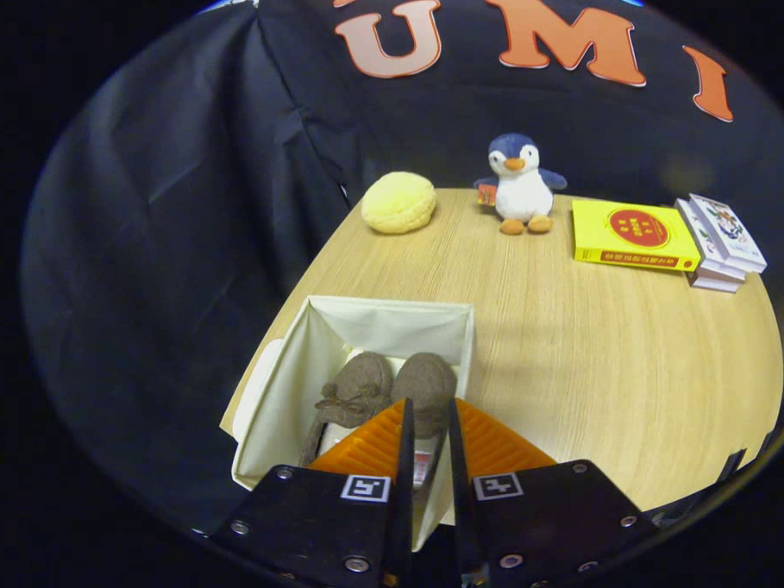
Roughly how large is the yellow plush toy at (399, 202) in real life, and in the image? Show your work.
Real size ≈ 15.8 cm
Opposite edges: (361, 202), (435, 202)
Apparent size = 435 − 361 = 74 px
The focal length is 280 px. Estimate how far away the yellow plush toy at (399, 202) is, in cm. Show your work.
Distance from the camera = focal length × real size ÷ apparent size = 280 × 15.8 ÷ 74 = 59.8 cm
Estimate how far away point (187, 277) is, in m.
0.572
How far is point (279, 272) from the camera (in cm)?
96.0
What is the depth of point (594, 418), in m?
0.294
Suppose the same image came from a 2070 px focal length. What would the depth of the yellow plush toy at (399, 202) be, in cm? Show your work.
Distance from the camera = focal length × real size ÷ apparent size = 2070 × 15.8 ÷ 74 = 442.0 cm
